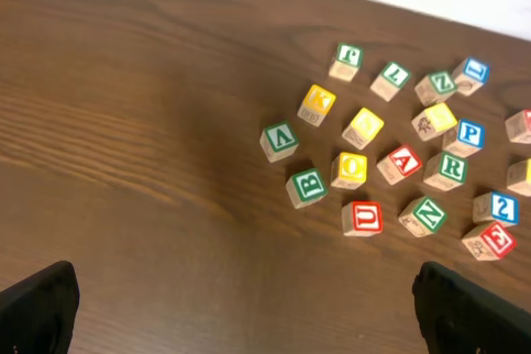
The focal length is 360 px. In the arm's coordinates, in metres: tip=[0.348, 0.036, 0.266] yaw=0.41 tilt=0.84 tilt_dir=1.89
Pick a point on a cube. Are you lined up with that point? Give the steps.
Cube: pixel (422, 217)
Spot straight below the gripper: (211, 295)
Offset right in the picture ≈ 0.213 m
Offset up in the picture ≈ 0.076 m
Picture right, in the arm's axes = (cos(yaw), sin(yaw)) = (cos(0.41), sin(0.41)) = (0.917, 0.399)
Picture up, in the arm's axes = (-sin(yaw), cos(yaw)) = (-0.399, 0.917)
Move = offset right * picture right + offset up * picture up = 0.213 * (0.917, 0.399) + 0.076 * (-0.399, 0.917) = (0.165, 0.155) m
New position = tip + move = (0.348, 0.036) + (0.165, 0.155) = (0.513, 0.191) m
Length of the move = sqrt(0.165^2 + 0.155^2) = 0.226 m
Lined up (within 0.02 m)? 0.226 >= 0.02, so no
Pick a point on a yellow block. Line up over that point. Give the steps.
Yellow block: pixel (320, 99)
Spot straight below the gripper: (211, 295)
Offset right in the picture ≈ 0.113 m
Offset up in the picture ≈ 0.207 m
Picture right, in the arm's axes = (cos(yaw), sin(yaw)) = (cos(0.41), sin(0.41)) = (0.917, 0.399)
Picture up, in the arm's axes = (-sin(yaw), cos(yaw)) = (-0.399, 0.917)
Move = offset right * picture right + offset up * picture up = 0.113 * (0.917, 0.399) + 0.207 * (-0.399, 0.917) = (0.021, 0.235) m
New position = tip + move = (0.348, 0.036) + (0.021, 0.235) = (0.369, 0.271) m
Length of the move = sqrt(0.021^2 + 0.235^2) = 0.236 m
Lined up before moving (within 0.02 m)? 0.236 >= 0.02, so no
